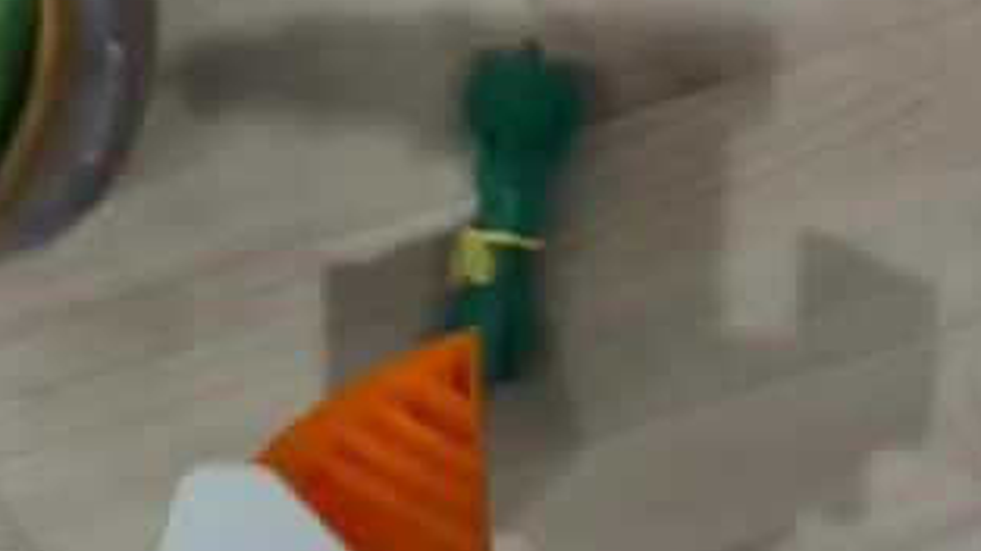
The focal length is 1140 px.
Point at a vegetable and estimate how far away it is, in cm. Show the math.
Pixel: (512, 189)
Opposite edges: (498, 384), (527, 40)
Apparent size = √((527 - 498)² + (384 - 40)²) = 345 px
Actual size ≈ 10.0 cm
Depth = focal length × actual size / apparent size = 1140 × 10.0 / 345 = 33.0 cm
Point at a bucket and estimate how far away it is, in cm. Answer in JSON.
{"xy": [73, 32], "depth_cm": 26.0}
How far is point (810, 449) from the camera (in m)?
0.352
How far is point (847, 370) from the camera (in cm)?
35.0
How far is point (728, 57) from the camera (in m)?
0.344
